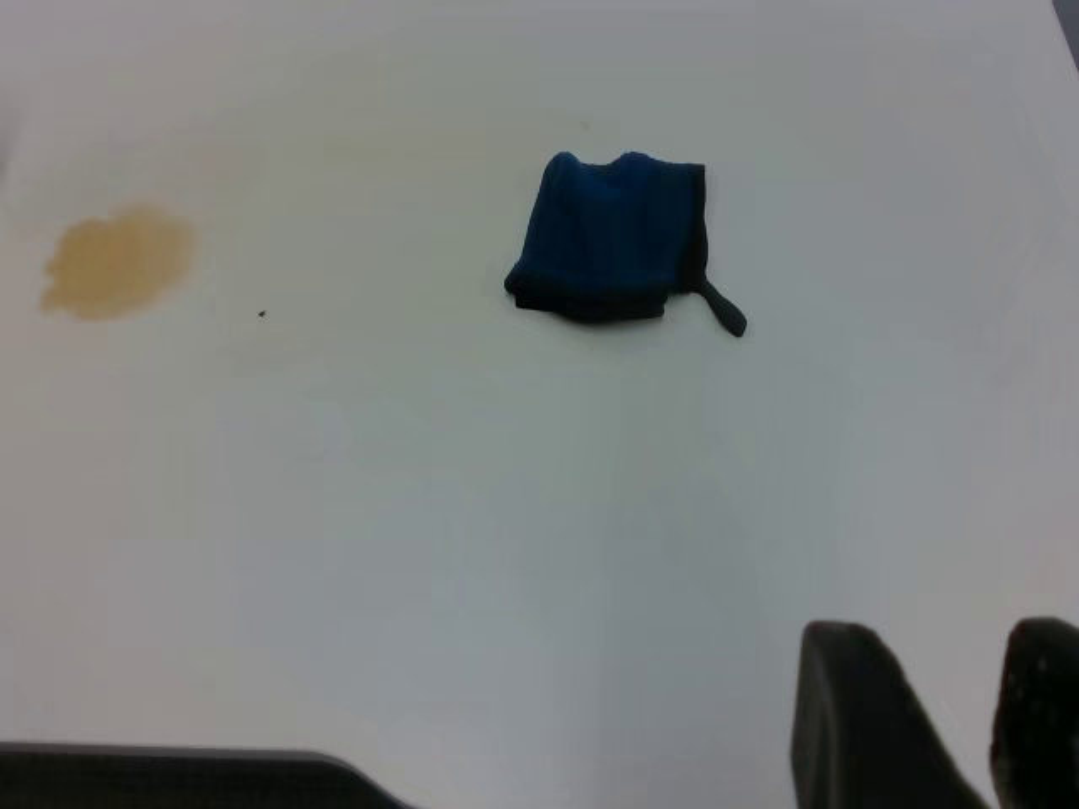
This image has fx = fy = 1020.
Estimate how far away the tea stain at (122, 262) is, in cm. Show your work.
Physical span ≈ 8.3 cm
Edge pixels: (51, 284), (193, 241)
Span in pixels = √((193 - 51)² + (284 - 241)²) = 148 px
Depth = focal length · physical span / span in pixels = 1020 · 8.3 / 148 = 57.2 cm
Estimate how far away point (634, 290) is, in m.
0.577
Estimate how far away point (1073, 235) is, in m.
0.618
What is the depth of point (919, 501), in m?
0.522
